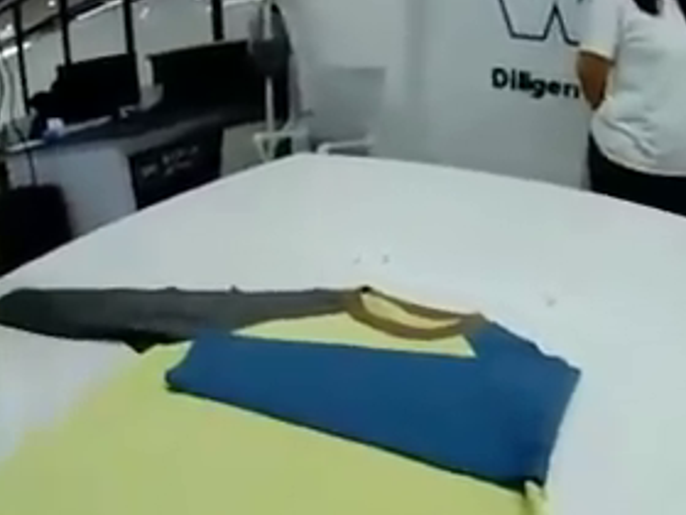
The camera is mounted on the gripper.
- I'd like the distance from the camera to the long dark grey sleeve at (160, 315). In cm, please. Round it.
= 50
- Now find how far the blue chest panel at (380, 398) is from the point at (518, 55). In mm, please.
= 2537
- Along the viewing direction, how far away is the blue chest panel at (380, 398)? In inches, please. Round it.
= 14
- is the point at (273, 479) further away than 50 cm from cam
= No
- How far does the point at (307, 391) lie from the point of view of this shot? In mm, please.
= 375
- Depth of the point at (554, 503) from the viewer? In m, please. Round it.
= 0.27
